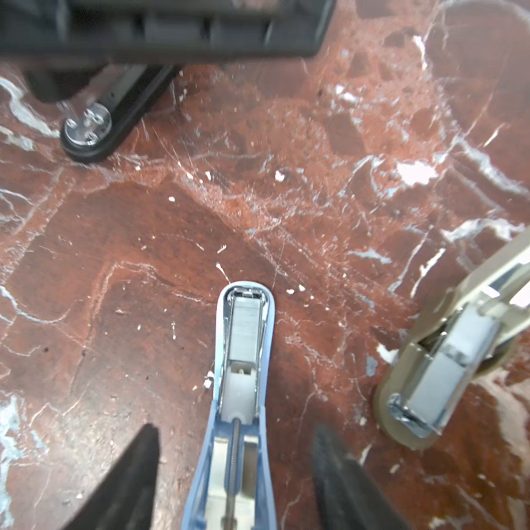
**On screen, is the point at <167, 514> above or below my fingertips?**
Below.

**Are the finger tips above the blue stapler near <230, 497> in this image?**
Yes.

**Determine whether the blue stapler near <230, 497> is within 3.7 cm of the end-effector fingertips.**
Yes.

